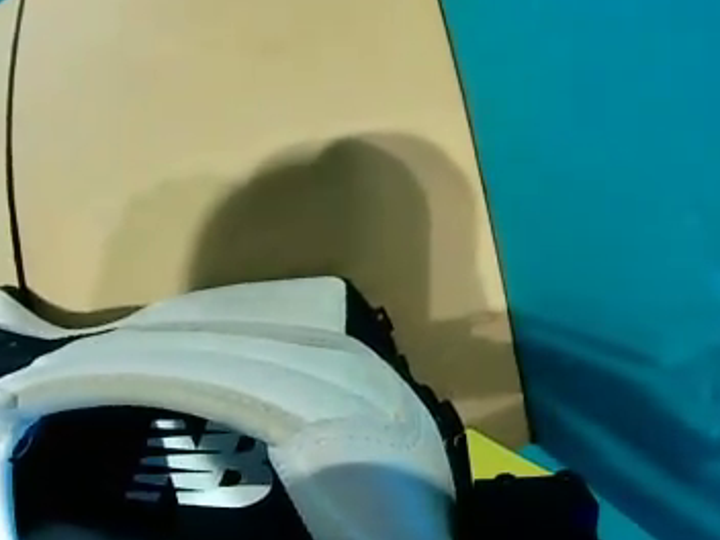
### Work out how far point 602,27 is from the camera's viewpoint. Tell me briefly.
I'd say 0.074 m.

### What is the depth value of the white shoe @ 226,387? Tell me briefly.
Maybe 0.080 m.

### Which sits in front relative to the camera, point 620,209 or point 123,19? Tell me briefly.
Point 620,209 is closer.

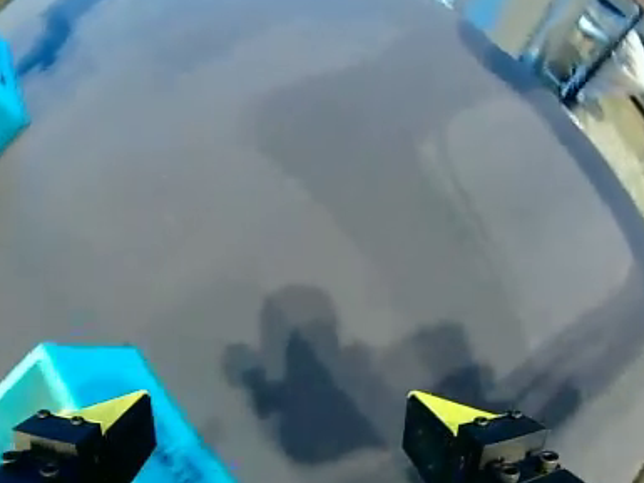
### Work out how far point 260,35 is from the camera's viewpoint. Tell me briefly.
I'd say 0.427 m.

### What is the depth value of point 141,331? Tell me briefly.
Maybe 0.318 m.

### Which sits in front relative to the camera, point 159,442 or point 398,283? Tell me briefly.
Point 159,442 is closer.

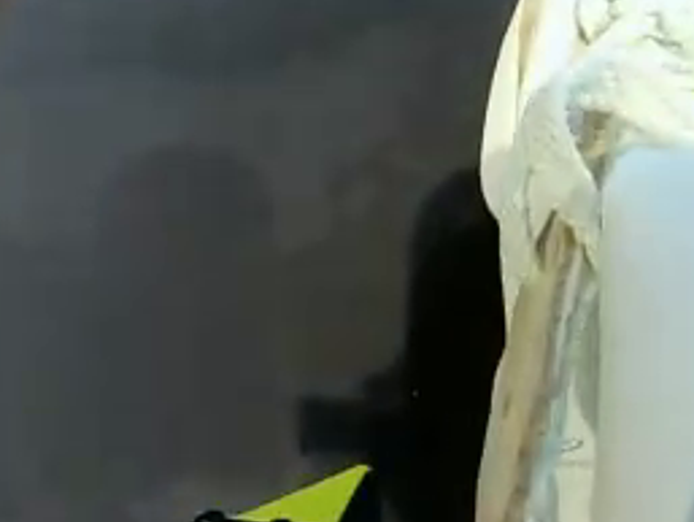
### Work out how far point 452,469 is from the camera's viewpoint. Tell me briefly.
I'd say 0.169 m.

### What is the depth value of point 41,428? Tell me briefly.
Maybe 0.218 m.

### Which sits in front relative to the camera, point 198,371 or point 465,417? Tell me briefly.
Point 465,417 is closer.

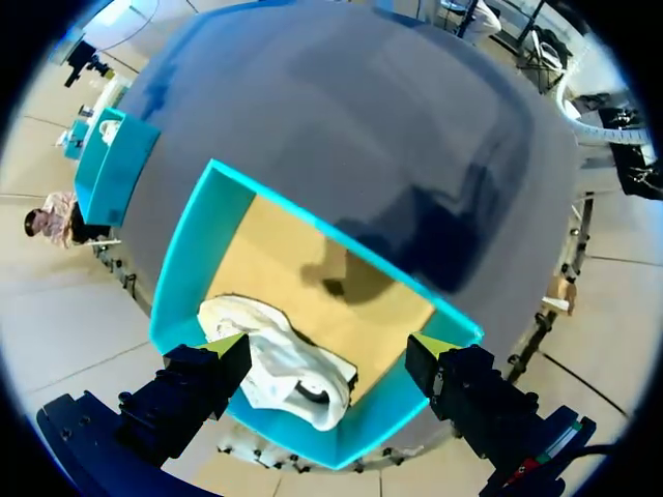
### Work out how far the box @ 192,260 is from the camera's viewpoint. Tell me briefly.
I'd say 0.280 m.

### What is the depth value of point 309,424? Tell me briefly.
Maybe 0.291 m.

